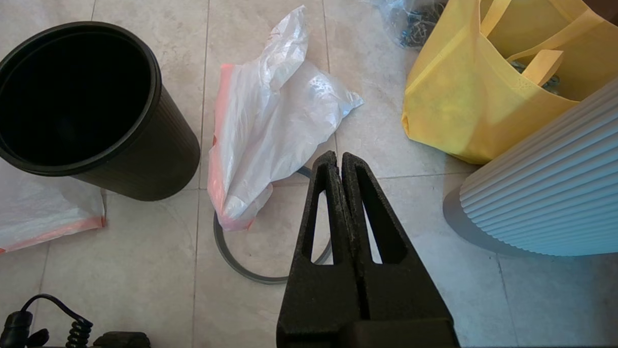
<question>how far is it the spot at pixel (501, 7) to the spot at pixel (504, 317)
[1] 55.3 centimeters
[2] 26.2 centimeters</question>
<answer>[1] 55.3 centimeters</answer>
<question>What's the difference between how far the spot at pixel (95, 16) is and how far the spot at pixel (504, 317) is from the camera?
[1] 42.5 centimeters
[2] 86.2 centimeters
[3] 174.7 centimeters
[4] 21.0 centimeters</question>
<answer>[4] 21.0 centimeters</answer>
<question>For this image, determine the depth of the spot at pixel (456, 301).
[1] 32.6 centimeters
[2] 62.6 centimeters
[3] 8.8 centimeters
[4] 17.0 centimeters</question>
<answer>[2] 62.6 centimeters</answer>
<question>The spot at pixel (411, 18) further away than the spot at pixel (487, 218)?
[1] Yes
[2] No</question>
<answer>[1] Yes</answer>
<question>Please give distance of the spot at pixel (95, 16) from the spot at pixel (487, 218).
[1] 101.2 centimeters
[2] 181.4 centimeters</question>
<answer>[1] 101.2 centimeters</answer>
